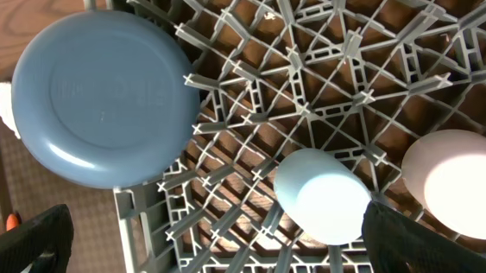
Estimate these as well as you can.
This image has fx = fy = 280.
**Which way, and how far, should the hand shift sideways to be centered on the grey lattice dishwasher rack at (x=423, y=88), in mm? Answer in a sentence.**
In the left-right direction, the grey lattice dishwasher rack at (x=423, y=88) is displaced from the claw by 182 mm right.

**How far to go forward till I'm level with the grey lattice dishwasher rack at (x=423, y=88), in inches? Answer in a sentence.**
The grey lattice dishwasher rack at (x=423, y=88) lies ahead of the gripper tips, along the gripper axis, by 6.7 in.

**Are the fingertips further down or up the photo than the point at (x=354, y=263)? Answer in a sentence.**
The fingertips are further up in the photo.

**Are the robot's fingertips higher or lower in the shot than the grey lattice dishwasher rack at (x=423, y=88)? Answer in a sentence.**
The robot's fingertips are lower in the shot.

